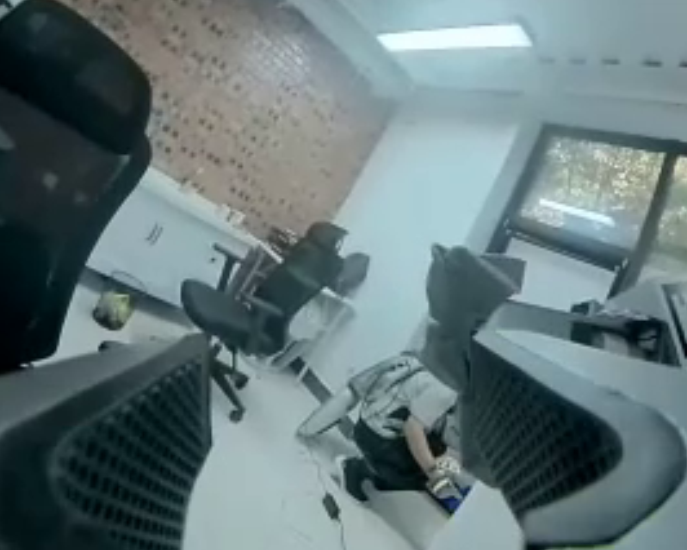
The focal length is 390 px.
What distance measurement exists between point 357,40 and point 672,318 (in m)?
3.319

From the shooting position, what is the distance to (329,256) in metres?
2.249

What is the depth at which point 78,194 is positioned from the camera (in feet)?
2.247

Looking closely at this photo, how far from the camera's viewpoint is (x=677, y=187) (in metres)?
2.005

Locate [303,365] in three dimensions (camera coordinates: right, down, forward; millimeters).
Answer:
(-310, 717, 3179)

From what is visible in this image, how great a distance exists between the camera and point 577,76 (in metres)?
2.203

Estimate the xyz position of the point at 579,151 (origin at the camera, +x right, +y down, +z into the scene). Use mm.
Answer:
(1730, -809, 2480)

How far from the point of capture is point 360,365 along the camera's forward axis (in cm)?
289.3

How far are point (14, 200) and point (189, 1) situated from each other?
7.841 feet

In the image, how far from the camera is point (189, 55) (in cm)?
233.0

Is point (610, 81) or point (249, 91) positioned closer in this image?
point (610, 81)

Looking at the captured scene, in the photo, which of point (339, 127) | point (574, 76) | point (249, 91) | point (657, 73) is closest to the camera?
point (657, 73)

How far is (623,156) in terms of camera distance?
7.398 ft

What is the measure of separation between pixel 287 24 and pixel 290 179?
129.7 centimetres

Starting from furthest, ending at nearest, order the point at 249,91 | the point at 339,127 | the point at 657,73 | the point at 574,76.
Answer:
the point at 339,127 → the point at 249,91 → the point at 574,76 → the point at 657,73

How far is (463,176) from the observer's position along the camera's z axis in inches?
108.23

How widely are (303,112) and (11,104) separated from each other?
275.4cm

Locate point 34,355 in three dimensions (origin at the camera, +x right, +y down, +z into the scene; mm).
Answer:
(-651, 211, 747)

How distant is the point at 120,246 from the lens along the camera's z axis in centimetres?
221.9

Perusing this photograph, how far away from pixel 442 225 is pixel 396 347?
2.971ft

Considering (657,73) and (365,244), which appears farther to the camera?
(365,244)

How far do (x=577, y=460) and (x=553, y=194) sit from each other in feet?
9.627

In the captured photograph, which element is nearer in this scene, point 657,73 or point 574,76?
point 657,73
